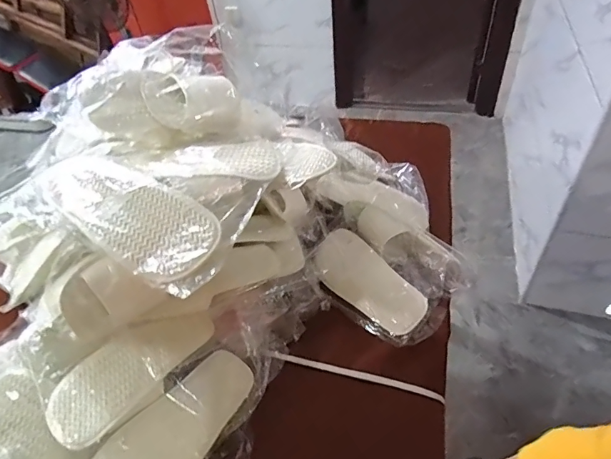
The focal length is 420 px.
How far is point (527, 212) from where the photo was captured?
5.394 ft

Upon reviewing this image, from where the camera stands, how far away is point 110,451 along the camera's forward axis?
1.613 ft

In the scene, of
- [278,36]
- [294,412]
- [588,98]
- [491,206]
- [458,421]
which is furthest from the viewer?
[278,36]

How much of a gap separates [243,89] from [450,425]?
84.22 inches

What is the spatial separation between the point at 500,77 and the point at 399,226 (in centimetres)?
201.9

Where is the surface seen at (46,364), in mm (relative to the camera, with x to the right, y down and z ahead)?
(-339, 176, 547)

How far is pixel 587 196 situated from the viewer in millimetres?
1230

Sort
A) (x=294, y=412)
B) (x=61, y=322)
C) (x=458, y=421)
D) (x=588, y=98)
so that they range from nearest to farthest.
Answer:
1. (x=61, y=322)
2. (x=294, y=412)
3. (x=588, y=98)
4. (x=458, y=421)

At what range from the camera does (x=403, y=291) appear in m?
0.674

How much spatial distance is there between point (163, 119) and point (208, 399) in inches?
15.79

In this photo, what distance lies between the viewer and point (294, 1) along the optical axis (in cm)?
223.4

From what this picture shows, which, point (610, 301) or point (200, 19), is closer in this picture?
point (610, 301)

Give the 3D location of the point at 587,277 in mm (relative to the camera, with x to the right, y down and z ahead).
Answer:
(942, 161, 1427)

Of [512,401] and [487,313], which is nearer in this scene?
[512,401]

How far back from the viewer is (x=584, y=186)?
3.968 feet

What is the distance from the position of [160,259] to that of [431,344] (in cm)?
42.7

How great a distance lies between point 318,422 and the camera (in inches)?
24.87

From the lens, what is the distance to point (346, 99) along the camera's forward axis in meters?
2.575

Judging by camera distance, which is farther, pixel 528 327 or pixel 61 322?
pixel 528 327

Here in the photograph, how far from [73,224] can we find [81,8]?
2004 mm

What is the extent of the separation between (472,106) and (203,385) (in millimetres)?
2530

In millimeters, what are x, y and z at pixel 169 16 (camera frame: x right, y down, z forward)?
(-829, -1292, 2556)

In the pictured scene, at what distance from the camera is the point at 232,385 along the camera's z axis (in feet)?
1.943
